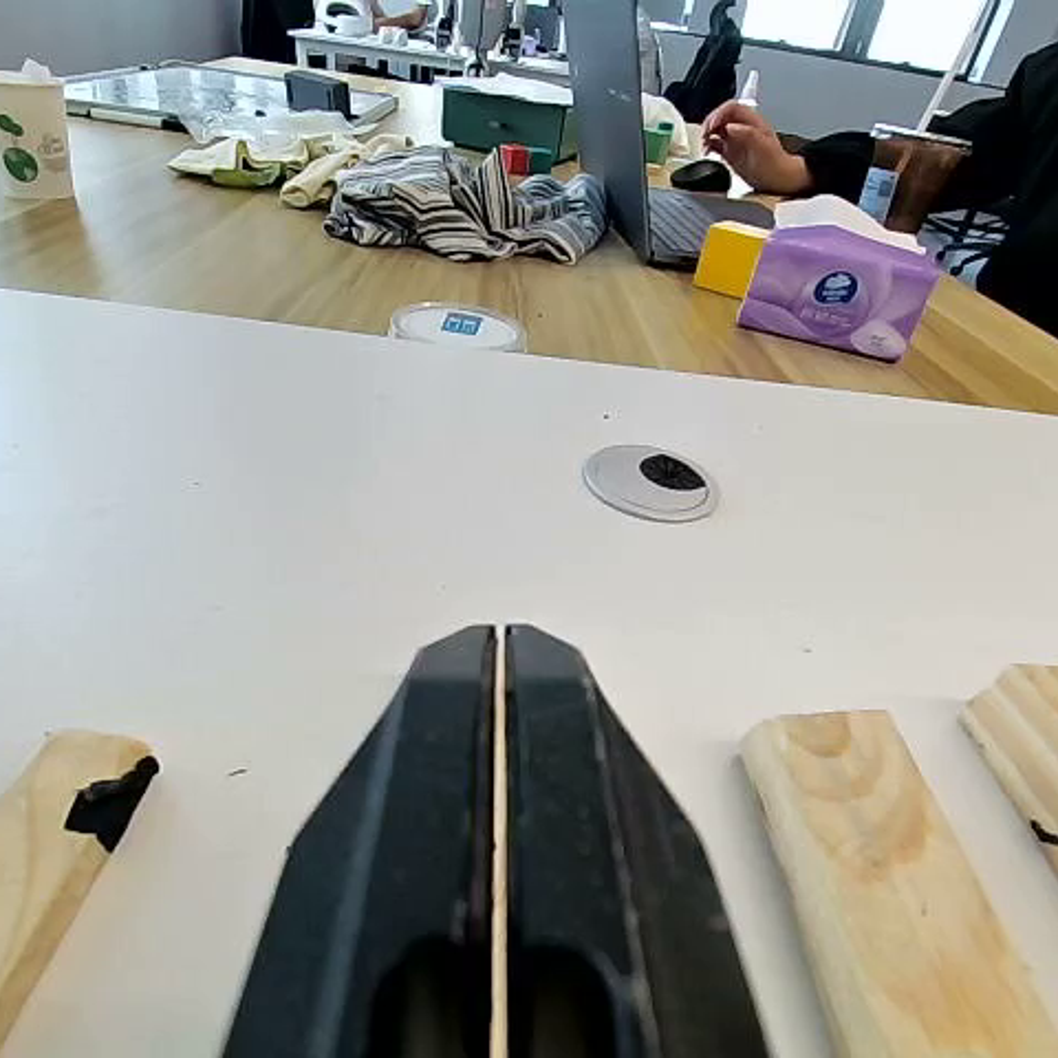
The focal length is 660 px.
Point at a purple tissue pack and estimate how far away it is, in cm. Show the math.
Location: (838, 287)
Endpoints: (758, 265), (919, 320)
Size in the image = sqrt((919 - 758)^2 + (320 - 265)^2) = 170 px
Physical size ≈ 11.6 cm
Depth = focal length * physical size / size in the image = 660 * 11.6 / 170 = 45.0 cm
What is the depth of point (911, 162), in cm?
75.4
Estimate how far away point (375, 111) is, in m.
1.028
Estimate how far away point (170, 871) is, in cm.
14.5
